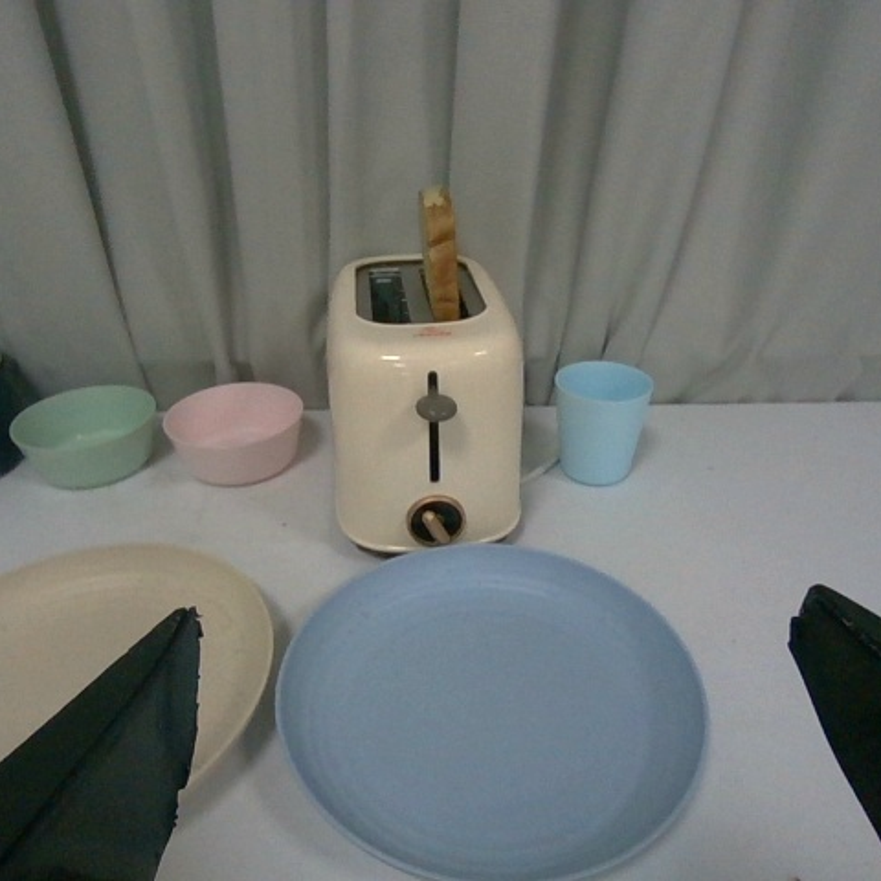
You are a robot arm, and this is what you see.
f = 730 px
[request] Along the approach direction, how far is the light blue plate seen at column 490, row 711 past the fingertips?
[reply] 19.9 centimeters.
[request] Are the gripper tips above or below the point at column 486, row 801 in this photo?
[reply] Above.
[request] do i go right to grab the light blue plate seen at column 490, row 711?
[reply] yep
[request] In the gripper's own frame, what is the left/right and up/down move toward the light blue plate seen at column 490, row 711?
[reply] 3.7 centimeters to the right, 25.6 centimeters down.
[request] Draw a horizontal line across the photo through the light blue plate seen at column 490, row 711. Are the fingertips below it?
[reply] Nope.
